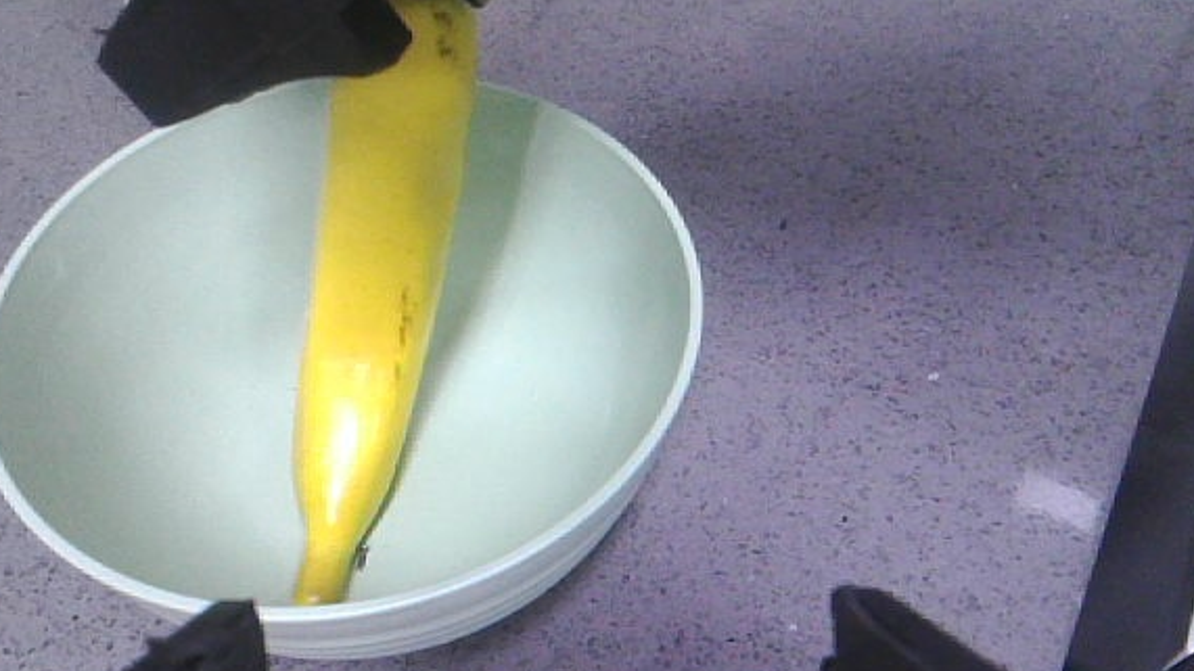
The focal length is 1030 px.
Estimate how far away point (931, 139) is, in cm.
45.9
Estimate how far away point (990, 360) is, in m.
0.39
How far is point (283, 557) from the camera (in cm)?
31.8
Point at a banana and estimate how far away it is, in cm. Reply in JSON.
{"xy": [400, 120], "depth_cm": 27.6}
